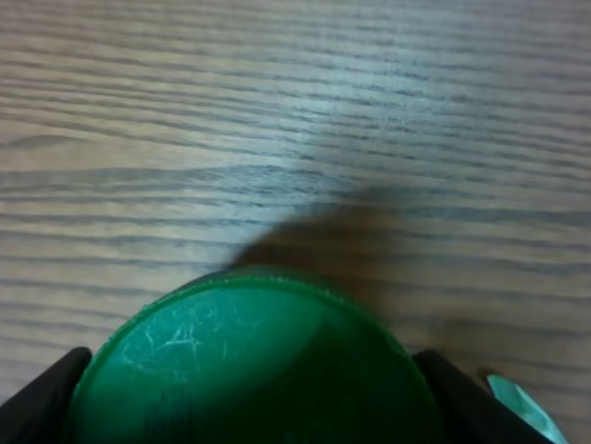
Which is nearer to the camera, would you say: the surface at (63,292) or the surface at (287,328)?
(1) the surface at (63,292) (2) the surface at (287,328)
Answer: 2
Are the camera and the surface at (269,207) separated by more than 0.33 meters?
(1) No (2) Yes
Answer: 1
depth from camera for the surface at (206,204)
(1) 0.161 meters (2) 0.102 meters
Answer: 1
